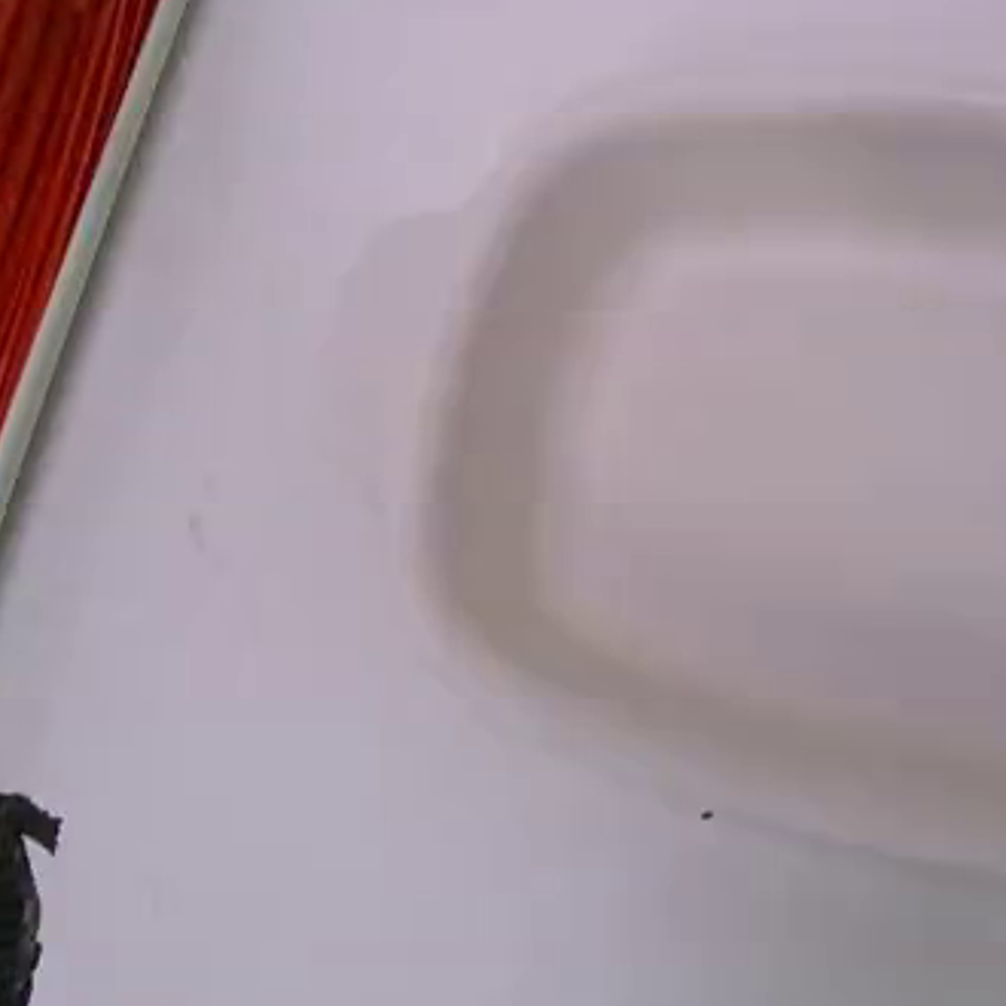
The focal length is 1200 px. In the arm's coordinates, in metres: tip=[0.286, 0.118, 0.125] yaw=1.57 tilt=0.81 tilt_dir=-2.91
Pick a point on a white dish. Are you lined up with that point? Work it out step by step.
White dish: pixel (946, 483)
Where the gripper would land, going straight down: (785, 844)
Offset right in the picture ≈ 0.035 m
Offset up in the picture ≈ 0.072 m
Picture right, in the arm's axes = (cos(yaw), sin(yaw)) = (cos(1.57), sin(1.57)) = (0.001, 1.000)
Picture up, in the arm's axes = (-sin(yaw), cos(yaw)) = (-1.000, 0.001)
Move = offset right × picture right + offset up × picture up = 0.035 × (0.001, 1.000) + 0.072 × (-1.000, 0.001) = (-0.072, 0.035) m
Goal = tip + move = (0.286, 0.118) + (-0.072, 0.035) = (0.214, 0.153) m
Length of the move = √((-0.072)² + 0.035²) = 0.080 m
Lined up (within 0.02 m)? 0.080 ≥ 0.02, so no
